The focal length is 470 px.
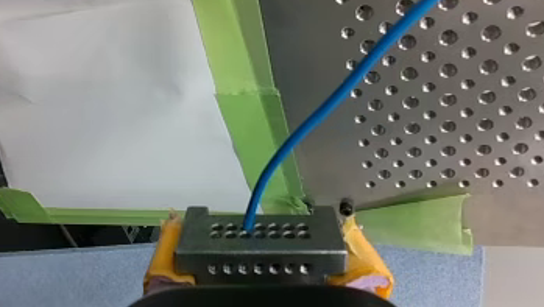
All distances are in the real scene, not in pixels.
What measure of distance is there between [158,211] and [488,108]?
0.287m

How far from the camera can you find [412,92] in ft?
0.925

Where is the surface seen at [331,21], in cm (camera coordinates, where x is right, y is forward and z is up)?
(3.2, 26.1, 7.2)

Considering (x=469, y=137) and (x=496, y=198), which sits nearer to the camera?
(x=469, y=137)

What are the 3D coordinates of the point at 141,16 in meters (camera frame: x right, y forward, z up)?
(-0.080, 0.287, 0.083)

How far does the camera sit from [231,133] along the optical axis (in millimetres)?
336

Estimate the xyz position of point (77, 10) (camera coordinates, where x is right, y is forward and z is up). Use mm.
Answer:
(-124, 297, 91)

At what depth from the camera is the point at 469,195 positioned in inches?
12.97

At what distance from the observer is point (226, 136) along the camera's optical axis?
1.112ft

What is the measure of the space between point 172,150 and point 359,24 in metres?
0.177

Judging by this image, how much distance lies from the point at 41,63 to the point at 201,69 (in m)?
0.131

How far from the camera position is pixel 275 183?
36.5 cm

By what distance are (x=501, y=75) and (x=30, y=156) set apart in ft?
1.261

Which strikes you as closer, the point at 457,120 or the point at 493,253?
the point at 457,120

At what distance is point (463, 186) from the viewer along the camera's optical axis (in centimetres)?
32.5

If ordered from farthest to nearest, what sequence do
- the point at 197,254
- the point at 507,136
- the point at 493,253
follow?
the point at 493,253, the point at 507,136, the point at 197,254

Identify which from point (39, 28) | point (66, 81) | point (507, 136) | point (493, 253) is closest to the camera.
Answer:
point (507, 136)

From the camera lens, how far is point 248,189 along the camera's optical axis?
1.236 ft

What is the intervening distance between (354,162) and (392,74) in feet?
0.252

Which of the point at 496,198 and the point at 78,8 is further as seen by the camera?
the point at 496,198

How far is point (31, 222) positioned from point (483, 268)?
45.0 cm

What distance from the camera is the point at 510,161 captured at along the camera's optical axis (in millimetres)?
302

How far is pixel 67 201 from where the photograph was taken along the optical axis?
0.456m
